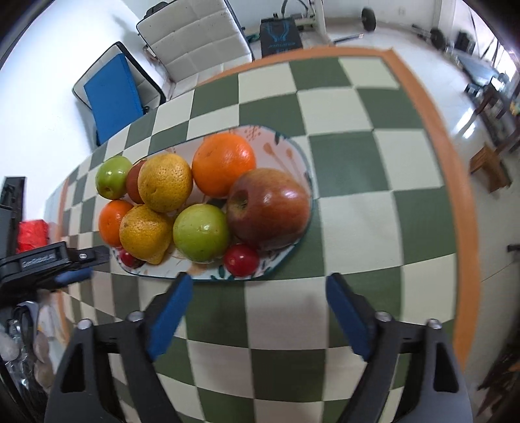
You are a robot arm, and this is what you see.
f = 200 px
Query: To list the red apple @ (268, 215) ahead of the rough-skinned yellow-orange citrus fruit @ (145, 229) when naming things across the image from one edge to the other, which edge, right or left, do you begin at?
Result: Right
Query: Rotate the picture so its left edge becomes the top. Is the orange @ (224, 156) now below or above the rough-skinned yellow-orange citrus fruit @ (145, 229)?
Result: Below
